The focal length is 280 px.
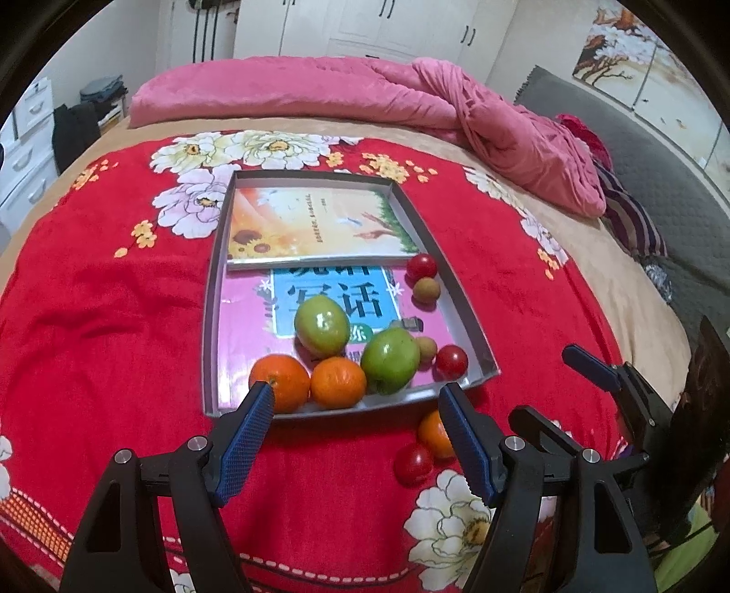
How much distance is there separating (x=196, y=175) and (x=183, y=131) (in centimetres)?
28.1

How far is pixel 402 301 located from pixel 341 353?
0.291 feet

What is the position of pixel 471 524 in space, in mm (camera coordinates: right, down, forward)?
(90, 171, 166)

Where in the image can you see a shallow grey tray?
(461, 301)

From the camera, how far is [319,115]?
0.570 metres

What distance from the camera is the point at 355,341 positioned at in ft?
0.771

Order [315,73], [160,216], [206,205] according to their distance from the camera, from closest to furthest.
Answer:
[160,216]
[206,205]
[315,73]

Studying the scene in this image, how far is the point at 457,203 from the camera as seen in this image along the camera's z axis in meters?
0.409

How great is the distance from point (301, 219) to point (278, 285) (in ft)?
0.312

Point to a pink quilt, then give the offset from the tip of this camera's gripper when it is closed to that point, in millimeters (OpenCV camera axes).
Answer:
(320, 91), offset (-98, -580, 404)

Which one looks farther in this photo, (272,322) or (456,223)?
(456,223)

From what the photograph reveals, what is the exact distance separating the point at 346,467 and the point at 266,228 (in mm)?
240

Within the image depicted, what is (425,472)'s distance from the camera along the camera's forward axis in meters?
0.173

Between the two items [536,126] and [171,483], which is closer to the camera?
[171,483]

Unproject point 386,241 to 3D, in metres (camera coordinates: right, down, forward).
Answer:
(0.030, -0.080, 0.309)

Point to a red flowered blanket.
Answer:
(114,319)

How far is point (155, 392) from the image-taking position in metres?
0.166

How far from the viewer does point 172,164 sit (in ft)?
1.038

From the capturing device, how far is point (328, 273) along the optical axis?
10.70 inches

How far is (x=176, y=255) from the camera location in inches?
9.25
